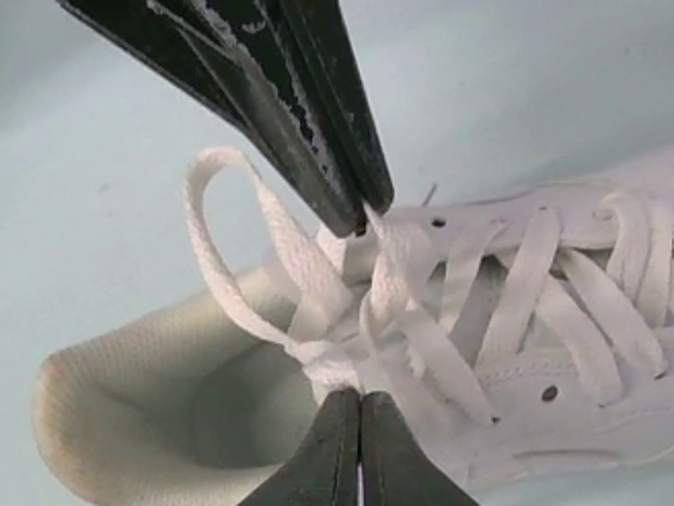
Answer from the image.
- Please give distance of the spot at <321, 323> from the spot at <527, 262>.
A) 1.9 inches
B) 3.8 inches
C) 7.5 inches
D) 1.0 inches
- A) 1.9 inches
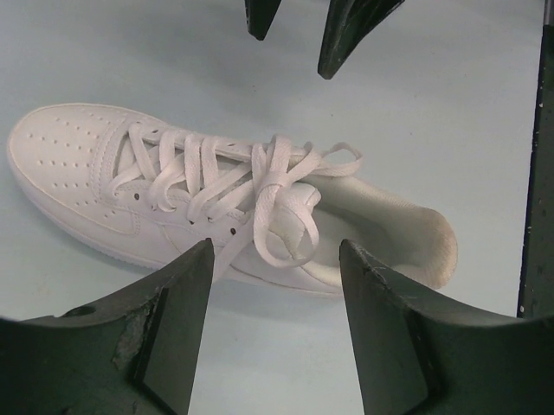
- Please give distance of the spot at <217, 43> from the spot at <193, 143>.
A) 27.8 inches
B) 2.9 inches
C) 13.2 inches
D) 6.2 inches
- D) 6.2 inches
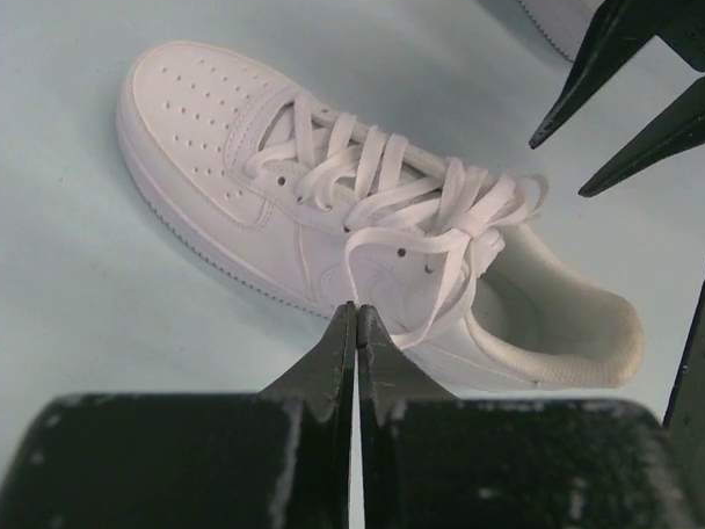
- Please give distance of the spot at <346, 8> from the spot at <179, 313>.
A) 9.1 inches
B) 13.7 inches
- A) 9.1 inches
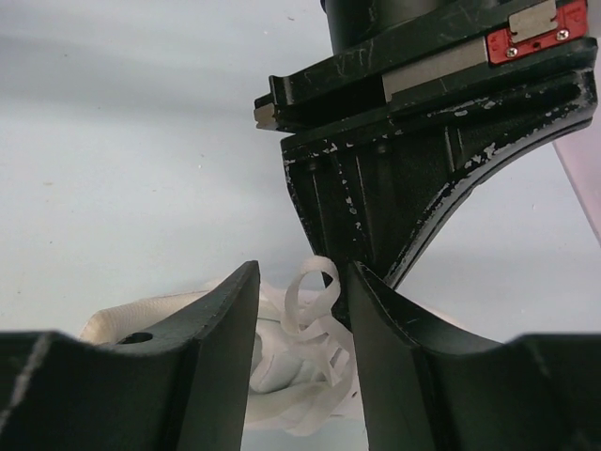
- Please give distance of the spot at <366, 68> from the spot at <87, 180>.
A) 5.1 inches
B) 10.7 inches
- B) 10.7 inches
